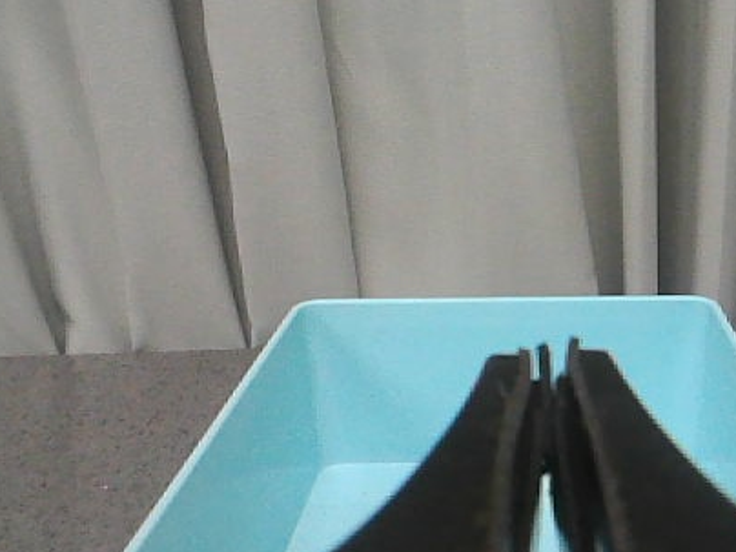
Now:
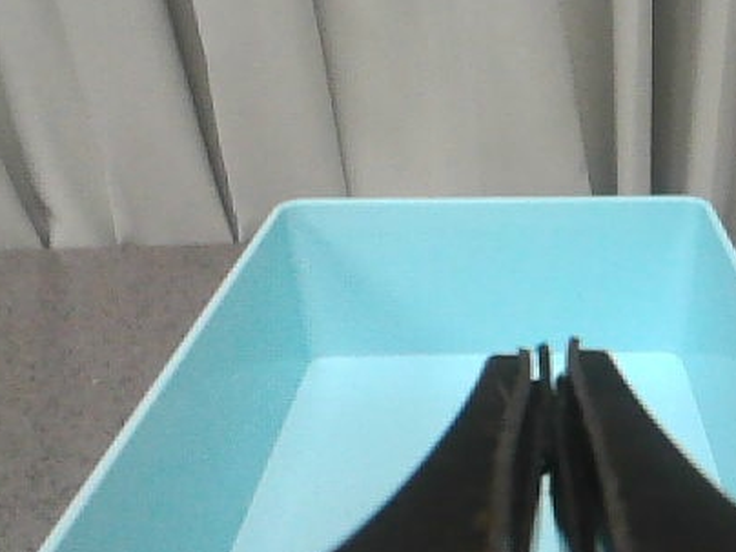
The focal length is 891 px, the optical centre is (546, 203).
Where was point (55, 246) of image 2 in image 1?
[71, 352]
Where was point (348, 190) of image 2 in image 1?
[362, 295]
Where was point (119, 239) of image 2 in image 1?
[134, 345]
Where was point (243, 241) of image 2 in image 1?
[257, 346]
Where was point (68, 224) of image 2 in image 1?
[85, 330]
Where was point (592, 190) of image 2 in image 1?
[600, 292]
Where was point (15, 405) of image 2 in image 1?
[25, 510]
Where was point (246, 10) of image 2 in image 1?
[270, 121]
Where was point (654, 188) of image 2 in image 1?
[661, 291]
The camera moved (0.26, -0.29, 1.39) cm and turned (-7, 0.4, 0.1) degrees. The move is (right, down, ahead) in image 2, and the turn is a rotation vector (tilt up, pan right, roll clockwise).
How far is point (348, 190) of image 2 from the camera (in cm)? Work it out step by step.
In image 1: (362, 295)
Lens distortion: small
Corrected for the turn = (362, 295) rotated by (7, -0.4, -0.1) degrees = (357, 186)
Parallax in x = 357 - 348 = 9 px, too small to triangulate
Depth ≈ 69.5 cm
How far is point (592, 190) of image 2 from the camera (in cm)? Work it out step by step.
In image 1: (600, 292)
Lens distortion: small
Corrected for the turn = (600, 292) rotated by (7, -0.4, -0.1) degrees = (594, 183)
Parallax in y = 183 - 190 = -7 px, too small to triangulate
Depth ≈ 71.1 cm
